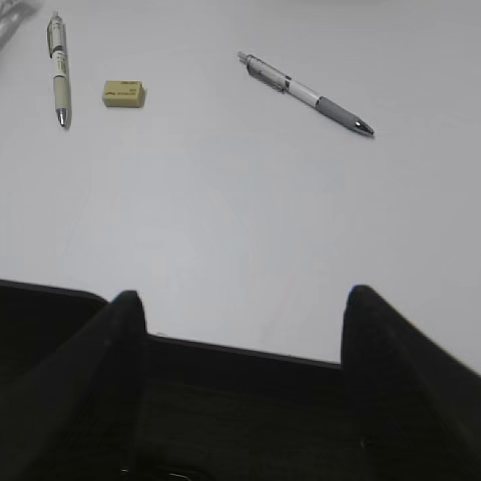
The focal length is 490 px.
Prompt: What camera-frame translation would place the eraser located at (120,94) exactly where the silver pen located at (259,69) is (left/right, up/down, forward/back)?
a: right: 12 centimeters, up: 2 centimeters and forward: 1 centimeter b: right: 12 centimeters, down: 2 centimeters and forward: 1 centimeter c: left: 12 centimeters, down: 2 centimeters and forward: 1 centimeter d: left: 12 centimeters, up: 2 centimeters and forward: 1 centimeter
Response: a: right: 12 centimeters, up: 2 centimeters and forward: 1 centimeter

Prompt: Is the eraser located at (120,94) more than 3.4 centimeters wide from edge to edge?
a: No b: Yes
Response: a: No

